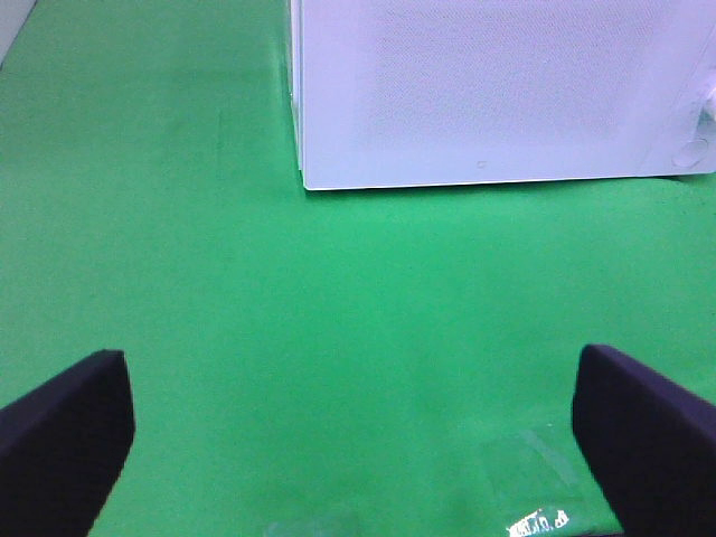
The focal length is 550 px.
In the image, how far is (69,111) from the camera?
0.622 m

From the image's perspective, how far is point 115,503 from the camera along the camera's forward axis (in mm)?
346

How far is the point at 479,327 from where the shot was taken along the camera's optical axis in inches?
17.76

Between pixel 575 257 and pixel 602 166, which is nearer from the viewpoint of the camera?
pixel 575 257

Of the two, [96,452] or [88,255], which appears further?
[88,255]

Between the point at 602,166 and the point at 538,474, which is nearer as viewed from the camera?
the point at 538,474

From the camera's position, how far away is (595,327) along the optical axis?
459mm

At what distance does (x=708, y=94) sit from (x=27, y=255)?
0.642 meters

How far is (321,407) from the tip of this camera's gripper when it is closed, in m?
0.289

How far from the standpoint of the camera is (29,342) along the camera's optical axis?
0.420 metres

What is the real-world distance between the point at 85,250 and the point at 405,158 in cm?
29.8

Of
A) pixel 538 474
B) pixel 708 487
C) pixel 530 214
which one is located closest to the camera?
pixel 708 487

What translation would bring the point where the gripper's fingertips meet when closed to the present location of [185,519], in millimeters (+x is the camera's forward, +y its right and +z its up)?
(221, -105, -137)

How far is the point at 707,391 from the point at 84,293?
1.624 ft

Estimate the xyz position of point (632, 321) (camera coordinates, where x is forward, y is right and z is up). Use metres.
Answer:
(0.465, 0.231, -0.065)

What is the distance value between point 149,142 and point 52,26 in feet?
1.009

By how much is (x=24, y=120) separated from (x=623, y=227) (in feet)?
2.086

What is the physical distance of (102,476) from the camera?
0.356 feet

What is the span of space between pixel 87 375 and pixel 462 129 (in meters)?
0.452

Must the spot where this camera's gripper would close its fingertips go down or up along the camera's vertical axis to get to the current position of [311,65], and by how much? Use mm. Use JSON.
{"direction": "up", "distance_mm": 171}

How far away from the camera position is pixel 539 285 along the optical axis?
485 mm

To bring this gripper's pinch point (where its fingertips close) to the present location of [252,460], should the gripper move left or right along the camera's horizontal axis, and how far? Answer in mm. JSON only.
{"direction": "left", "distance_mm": 69}

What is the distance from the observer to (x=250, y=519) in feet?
1.129

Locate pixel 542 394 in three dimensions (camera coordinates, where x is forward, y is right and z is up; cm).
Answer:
(41.4, 13.8, -11.2)

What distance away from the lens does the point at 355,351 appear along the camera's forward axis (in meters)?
0.429

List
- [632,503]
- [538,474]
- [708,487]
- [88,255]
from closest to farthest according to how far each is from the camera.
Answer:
[708,487], [632,503], [538,474], [88,255]

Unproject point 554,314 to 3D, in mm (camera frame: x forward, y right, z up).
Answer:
(465, 166, -59)
